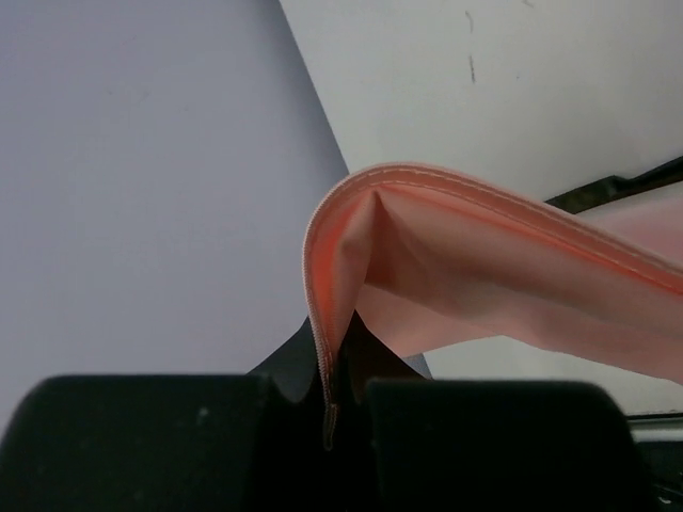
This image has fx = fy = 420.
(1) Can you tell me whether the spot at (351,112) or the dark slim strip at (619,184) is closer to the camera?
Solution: The dark slim strip at (619,184)
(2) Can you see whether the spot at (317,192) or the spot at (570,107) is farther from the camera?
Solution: The spot at (317,192)
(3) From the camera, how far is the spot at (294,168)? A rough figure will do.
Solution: 0.55 m
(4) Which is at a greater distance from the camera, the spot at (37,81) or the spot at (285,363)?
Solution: The spot at (37,81)
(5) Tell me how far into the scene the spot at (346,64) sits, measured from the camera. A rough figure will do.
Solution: 0.49 m
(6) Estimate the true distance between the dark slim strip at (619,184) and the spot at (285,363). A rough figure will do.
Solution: 0.31 m
